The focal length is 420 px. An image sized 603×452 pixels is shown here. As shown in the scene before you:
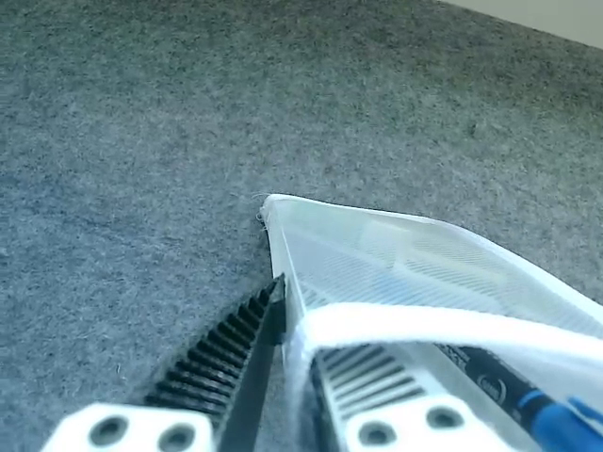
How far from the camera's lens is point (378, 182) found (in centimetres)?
33.3

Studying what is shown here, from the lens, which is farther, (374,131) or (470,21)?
(470,21)

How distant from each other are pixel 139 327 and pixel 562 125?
0.39m

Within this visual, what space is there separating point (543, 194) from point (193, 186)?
0.28 meters

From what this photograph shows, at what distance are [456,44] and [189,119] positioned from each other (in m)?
0.27

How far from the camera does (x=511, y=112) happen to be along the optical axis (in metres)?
0.39

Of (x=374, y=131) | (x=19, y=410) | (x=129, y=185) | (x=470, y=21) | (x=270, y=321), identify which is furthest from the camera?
(x=470, y=21)

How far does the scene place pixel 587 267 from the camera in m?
0.33

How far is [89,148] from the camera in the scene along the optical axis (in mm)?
305

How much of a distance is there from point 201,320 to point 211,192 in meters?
0.09

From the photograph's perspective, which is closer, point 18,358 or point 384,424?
point 384,424

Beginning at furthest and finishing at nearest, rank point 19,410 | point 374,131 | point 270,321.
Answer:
point 374,131 > point 19,410 > point 270,321

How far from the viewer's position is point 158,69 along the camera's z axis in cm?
34.6

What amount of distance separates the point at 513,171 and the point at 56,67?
37.7 centimetres

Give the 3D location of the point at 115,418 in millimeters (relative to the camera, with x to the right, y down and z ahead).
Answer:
(-32, 33, 73)

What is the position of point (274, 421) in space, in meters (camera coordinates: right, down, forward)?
(-0.016, 0.113, 0.245)

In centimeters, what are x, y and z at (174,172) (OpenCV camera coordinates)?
(-9.2, -3.6, 30.7)

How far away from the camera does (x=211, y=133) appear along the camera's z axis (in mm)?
328

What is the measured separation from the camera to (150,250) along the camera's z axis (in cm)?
28.0

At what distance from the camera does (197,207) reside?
299mm

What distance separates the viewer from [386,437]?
2.83 inches

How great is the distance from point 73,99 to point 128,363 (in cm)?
20.2

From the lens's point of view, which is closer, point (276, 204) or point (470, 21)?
point (276, 204)
